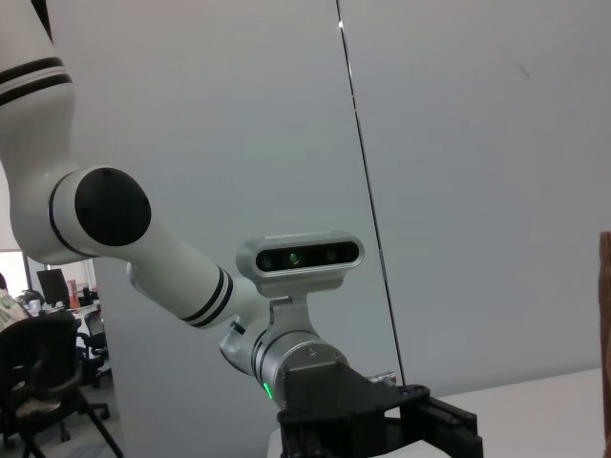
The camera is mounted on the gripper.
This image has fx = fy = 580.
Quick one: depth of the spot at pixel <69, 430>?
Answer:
328 centimetres
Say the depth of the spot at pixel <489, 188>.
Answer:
82 centimetres
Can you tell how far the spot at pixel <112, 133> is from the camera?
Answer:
82 centimetres
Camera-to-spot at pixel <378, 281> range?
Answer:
82 centimetres
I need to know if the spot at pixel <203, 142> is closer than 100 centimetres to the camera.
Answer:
yep
